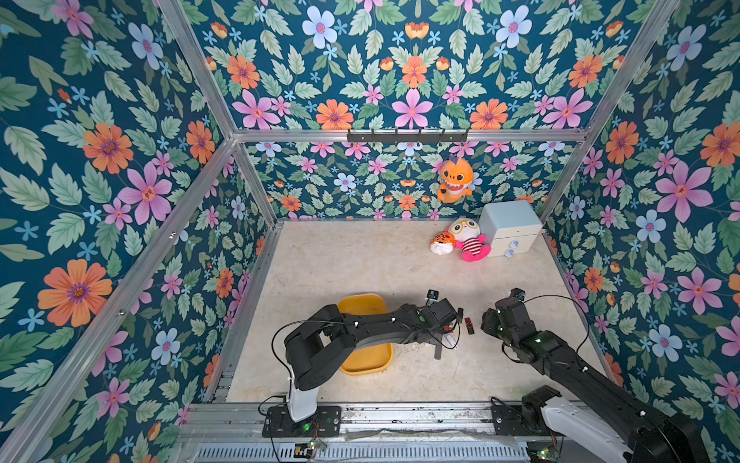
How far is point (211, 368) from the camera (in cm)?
88.0
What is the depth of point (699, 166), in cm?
63.1
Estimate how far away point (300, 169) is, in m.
1.076
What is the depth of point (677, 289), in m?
0.684
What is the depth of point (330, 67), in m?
0.801
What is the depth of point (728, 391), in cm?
57.9
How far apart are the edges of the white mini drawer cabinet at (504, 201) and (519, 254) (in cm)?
21.1
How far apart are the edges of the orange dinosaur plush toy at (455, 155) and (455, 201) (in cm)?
17.3
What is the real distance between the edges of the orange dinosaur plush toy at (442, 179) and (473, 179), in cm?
10.6
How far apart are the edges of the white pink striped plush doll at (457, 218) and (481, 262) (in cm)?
19.3
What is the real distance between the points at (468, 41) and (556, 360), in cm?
80.5
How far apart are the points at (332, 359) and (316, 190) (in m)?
0.830
